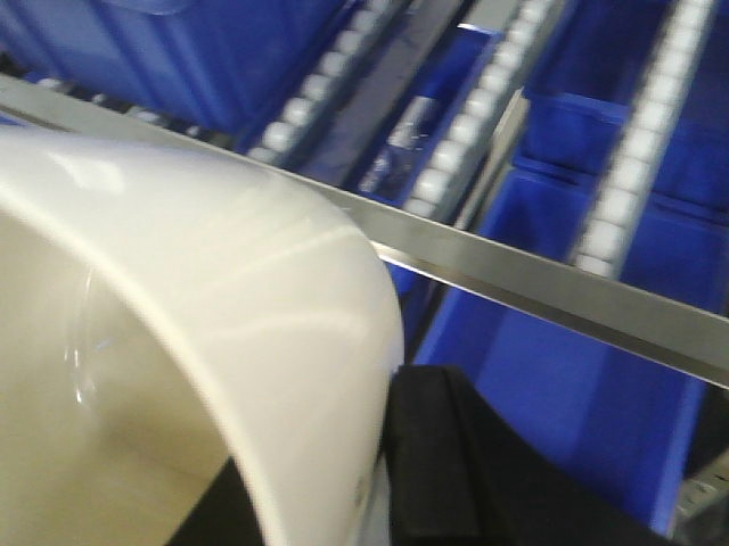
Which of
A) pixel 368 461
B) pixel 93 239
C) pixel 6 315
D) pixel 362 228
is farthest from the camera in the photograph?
pixel 362 228

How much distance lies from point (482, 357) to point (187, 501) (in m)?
0.843

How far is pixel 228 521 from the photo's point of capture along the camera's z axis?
0.236ft

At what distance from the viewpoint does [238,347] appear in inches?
2.85

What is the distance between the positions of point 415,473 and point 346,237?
0.162 ft

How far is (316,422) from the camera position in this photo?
0.080 metres

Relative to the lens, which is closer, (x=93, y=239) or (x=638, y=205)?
(x=93, y=239)

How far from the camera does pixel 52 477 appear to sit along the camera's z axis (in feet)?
0.485

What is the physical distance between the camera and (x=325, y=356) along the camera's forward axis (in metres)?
0.086

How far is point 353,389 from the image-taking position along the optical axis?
0.090 m

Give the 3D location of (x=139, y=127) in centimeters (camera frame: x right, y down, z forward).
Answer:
(-22.0, -12.3, 55.2)

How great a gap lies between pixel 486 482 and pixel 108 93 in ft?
2.206

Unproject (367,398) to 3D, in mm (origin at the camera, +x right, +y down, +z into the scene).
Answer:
(0, 24, 94)

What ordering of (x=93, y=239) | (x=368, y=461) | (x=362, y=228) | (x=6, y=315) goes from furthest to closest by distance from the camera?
(x=362, y=228) → (x=6, y=315) → (x=368, y=461) → (x=93, y=239)

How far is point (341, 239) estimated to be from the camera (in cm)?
11.1

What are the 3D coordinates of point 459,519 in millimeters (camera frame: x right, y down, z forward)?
(12, 33, 70)

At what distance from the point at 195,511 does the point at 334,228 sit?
0.056 meters

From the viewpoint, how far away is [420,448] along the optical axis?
85 millimetres

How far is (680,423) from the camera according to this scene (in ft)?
2.608

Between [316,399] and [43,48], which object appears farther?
[43,48]

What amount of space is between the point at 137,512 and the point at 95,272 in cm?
6.7

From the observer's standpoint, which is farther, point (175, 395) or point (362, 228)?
point (362, 228)

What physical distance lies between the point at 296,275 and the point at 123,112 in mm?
596
